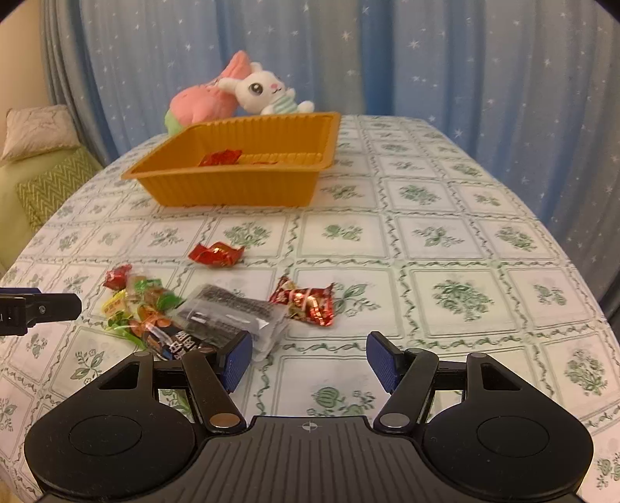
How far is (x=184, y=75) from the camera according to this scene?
2.539 ft

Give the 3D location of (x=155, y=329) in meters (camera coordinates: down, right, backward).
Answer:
(0.044, -0.108, -0.180)

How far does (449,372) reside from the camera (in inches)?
3.13

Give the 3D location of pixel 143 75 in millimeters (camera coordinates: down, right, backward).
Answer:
(-748, -646, -806)

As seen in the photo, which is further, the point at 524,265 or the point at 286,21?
the point at 286,21

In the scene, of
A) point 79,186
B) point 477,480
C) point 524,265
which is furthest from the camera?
point 79,186

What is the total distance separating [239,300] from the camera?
201mm

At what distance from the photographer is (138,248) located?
0.962ft

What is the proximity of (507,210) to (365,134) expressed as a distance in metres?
0.327

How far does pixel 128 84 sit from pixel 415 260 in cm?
130.5

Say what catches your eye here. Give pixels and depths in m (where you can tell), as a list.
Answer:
- red foil bar (306, 302): 0.204 m
- dark clear bag (233, 313)
- white rabbit plush (267, 93): 0.493 m
- orange tray (240, 190): 0.313 m
- pink plush (202, 101): 0.464 m

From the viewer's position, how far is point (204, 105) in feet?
1.496

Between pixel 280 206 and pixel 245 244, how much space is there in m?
0.074

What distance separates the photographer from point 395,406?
0.203ft

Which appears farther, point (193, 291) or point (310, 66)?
point (310, 66)

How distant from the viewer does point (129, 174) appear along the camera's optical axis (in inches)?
11.84

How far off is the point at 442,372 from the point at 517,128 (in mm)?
855

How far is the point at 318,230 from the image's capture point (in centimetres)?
29.1
